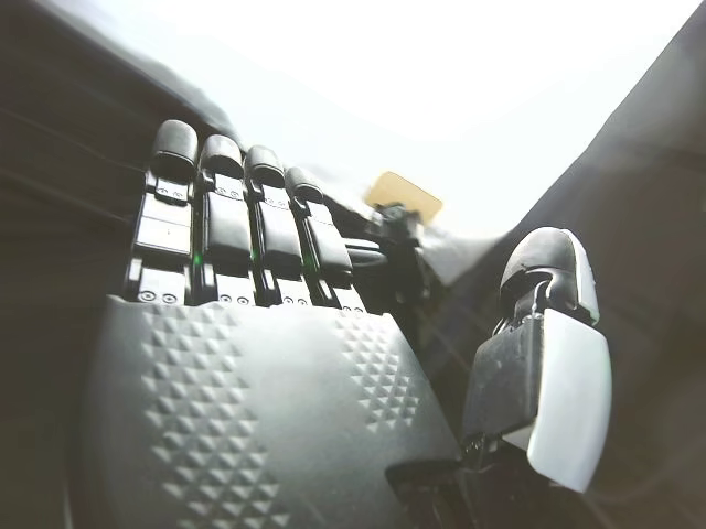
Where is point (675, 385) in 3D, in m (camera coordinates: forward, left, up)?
(1.659, -1.444, -0.439)

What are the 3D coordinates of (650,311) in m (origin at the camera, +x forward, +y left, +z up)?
(1.707, -1.353, -0.097)

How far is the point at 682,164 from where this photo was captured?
63.60 inches

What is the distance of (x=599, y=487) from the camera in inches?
72.20

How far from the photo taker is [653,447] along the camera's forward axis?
170.5 centimetres

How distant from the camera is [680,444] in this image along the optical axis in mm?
1652

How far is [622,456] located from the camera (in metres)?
1.774

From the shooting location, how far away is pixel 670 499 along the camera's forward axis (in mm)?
1668

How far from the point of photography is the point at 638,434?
68.39 inches

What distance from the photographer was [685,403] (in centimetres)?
164.0

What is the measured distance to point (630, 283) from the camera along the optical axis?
5.744 feet

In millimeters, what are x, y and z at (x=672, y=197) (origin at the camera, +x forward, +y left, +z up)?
(1639, -1411, 427)
